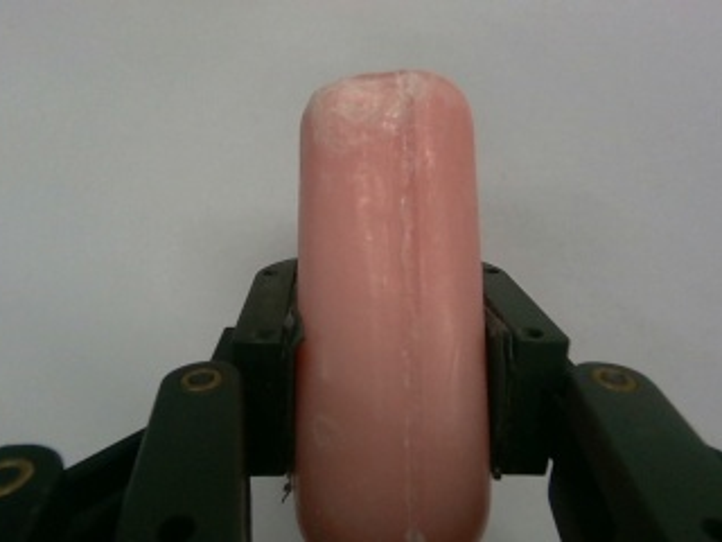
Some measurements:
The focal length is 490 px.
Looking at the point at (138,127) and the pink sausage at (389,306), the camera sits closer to the pink sausage at (389,306).
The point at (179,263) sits 0.16 metres from the camera.
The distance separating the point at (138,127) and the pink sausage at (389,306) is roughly 0.15 metres.
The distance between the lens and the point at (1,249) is 0.17 metres.
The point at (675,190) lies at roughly 0.16 metres from the camera.
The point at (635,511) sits 0.05 metres from the camera.
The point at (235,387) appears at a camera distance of 0.07 metres.
